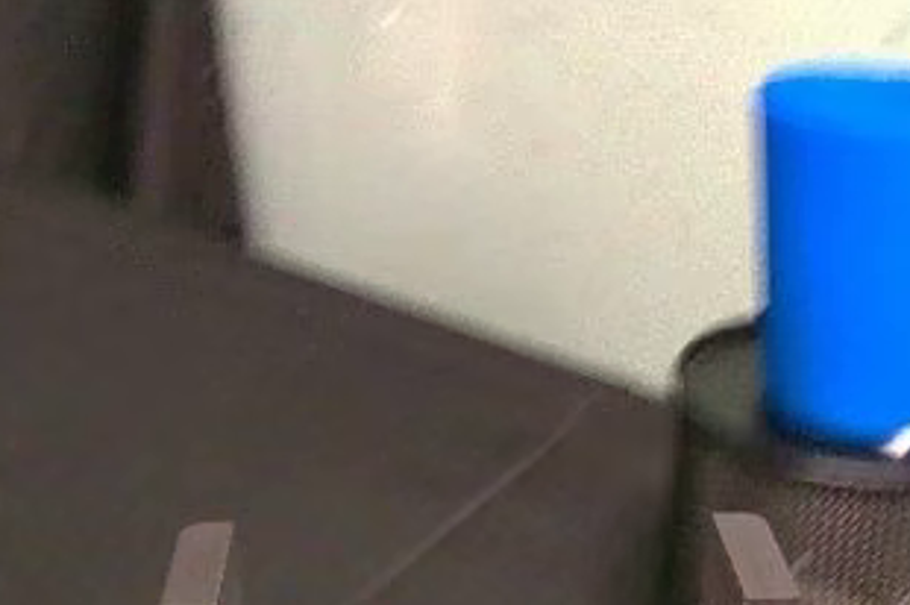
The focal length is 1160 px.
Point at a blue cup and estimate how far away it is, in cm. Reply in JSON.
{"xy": [890, 162], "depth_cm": 25.1}
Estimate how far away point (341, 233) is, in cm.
101.6
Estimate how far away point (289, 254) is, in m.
1.074
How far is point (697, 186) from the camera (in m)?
0.764
